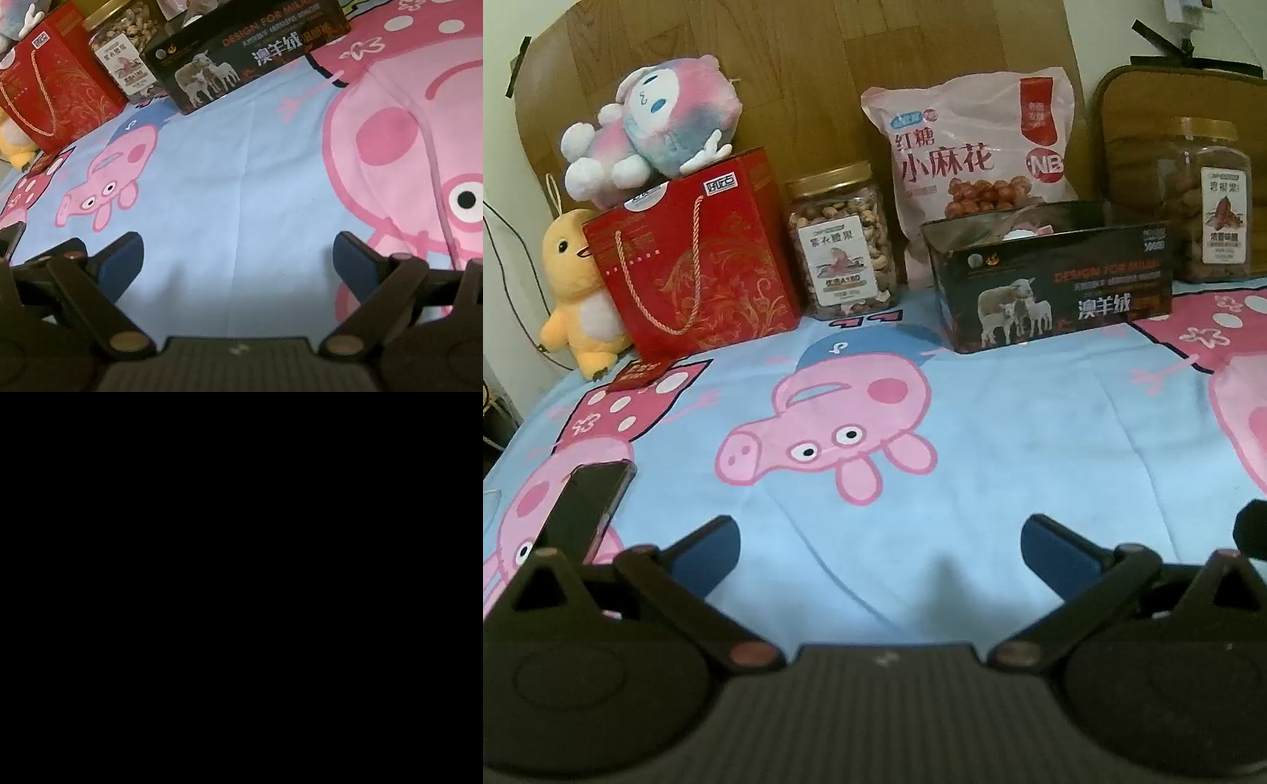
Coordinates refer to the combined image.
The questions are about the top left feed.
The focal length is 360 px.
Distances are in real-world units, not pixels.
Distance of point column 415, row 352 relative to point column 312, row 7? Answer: 31.9 centimeters
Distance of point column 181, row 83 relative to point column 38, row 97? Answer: 31.4 centimeters
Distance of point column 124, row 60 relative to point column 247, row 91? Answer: 22.8 centimeters
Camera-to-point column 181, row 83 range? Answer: 35.5 centimeters
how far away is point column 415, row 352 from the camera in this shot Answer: 5.4 centimeters
